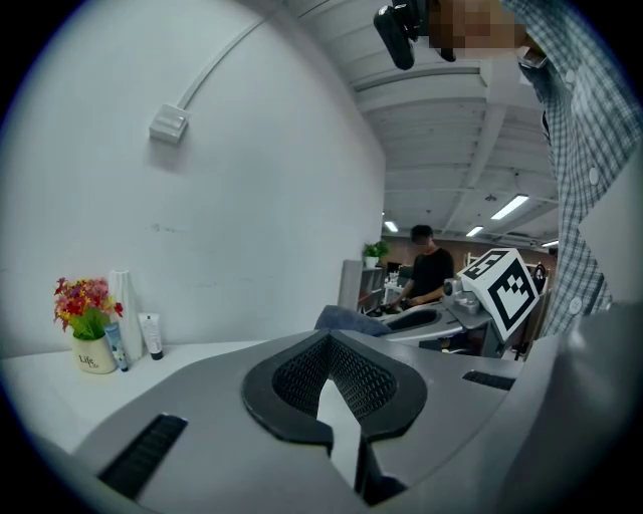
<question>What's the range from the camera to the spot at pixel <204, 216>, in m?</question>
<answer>0.365 metres.</answer>
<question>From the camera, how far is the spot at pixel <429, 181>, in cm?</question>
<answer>227.9 centimetres.</answer>
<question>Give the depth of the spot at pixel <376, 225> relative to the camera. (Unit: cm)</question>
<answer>166.7 centimetres.</answer>
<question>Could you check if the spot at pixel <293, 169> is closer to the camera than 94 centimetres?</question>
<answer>Yes.</answer>
